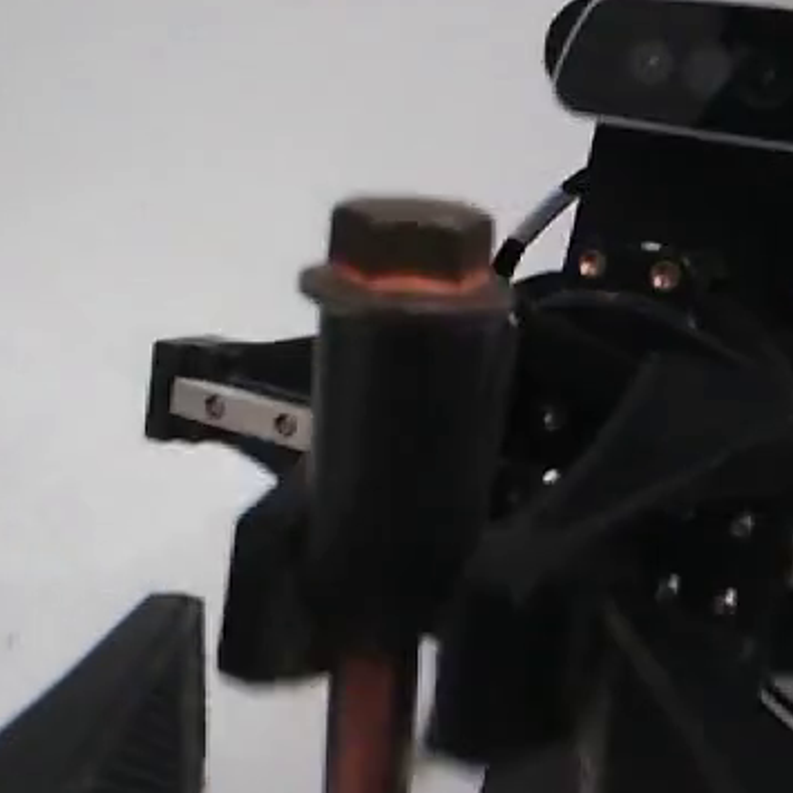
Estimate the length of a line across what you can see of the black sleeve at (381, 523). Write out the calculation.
Real span: about 1.8 cm
Endpoints: (308, 524), (482, 522)
Apparent span = sqrt((482 - 308)^2 + (524 - 522)^2) = 174 px
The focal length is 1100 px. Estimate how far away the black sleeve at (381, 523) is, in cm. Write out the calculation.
Depth = focal length * real span / apparent span = 1100 * 1.8 / 174 = 11.4 cm
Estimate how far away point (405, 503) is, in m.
0.109
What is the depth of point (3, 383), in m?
0.669
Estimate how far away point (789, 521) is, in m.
0.148
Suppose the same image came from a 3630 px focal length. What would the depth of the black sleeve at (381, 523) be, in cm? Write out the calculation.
Depth = focal length * real span / apparent span = 3630 * 1.8 / 174 = 37.6 cm
